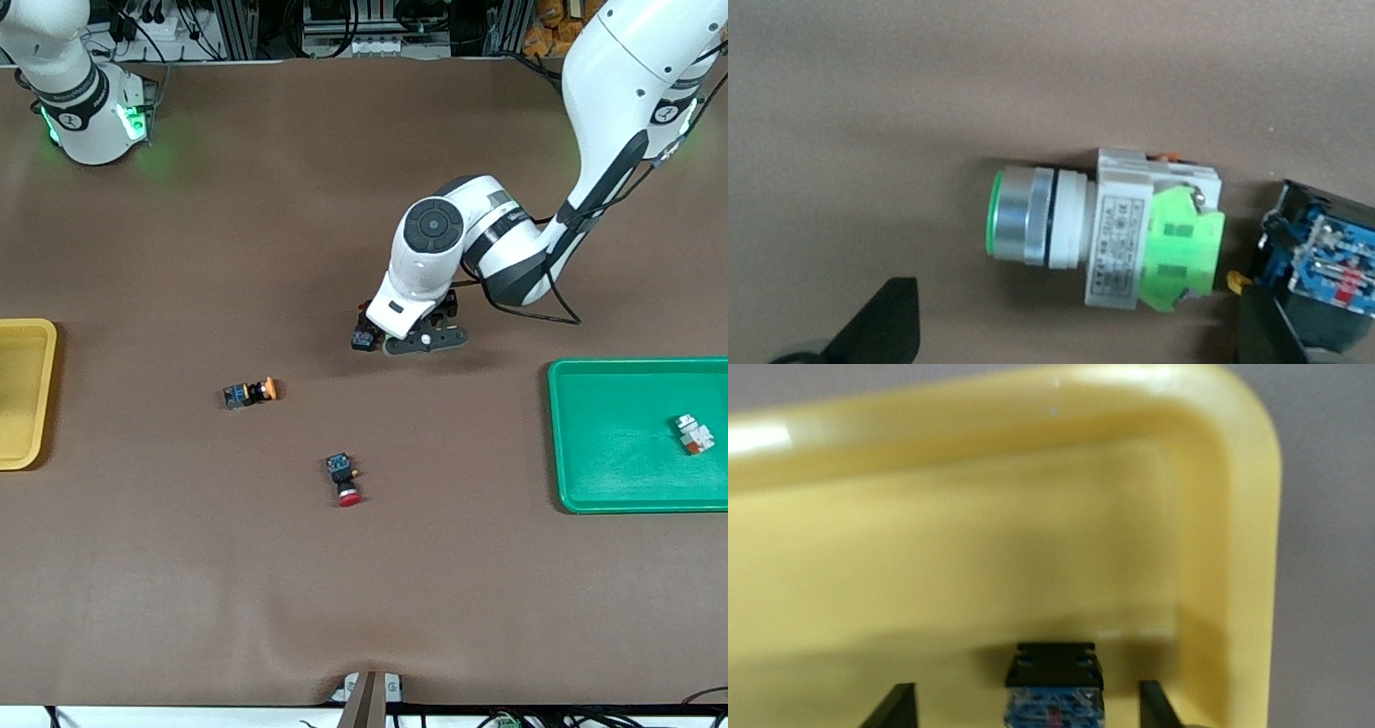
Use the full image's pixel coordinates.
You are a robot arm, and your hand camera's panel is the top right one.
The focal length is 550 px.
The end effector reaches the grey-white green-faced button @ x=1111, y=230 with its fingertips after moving 1 centimetre to the right, 3 centimetres up and 3 centimetres back.
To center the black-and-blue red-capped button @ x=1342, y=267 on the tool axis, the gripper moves 7 centimetres to the right and 2 centimetres up.
